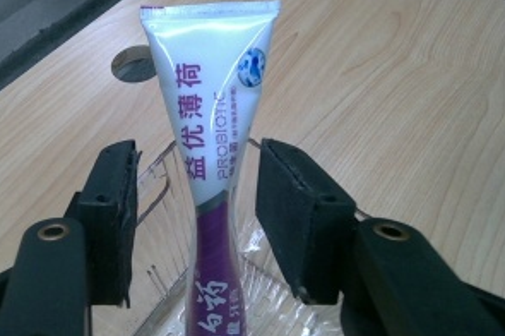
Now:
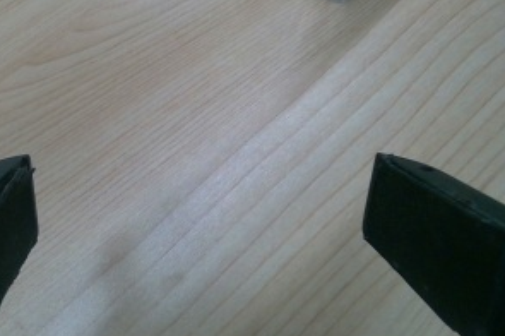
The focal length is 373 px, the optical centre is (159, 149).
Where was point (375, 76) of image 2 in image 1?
out of view
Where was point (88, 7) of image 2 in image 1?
out of view
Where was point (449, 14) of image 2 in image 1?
out of view
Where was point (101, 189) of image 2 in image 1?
out of view
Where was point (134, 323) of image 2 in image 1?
out of view
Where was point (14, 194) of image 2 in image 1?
on the gripper
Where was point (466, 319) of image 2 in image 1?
on the gripper
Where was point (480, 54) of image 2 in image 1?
out of view
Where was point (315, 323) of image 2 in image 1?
out of view
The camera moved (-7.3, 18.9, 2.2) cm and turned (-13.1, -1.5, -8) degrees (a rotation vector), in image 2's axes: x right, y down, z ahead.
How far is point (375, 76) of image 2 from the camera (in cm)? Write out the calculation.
In image 1: out of view, so can't triangulate
Depth by eye: about 16.7 cm
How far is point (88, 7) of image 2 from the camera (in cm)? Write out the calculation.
In image 1: out of view, so can't triangulate
Depth by eye: about 19.7 cm
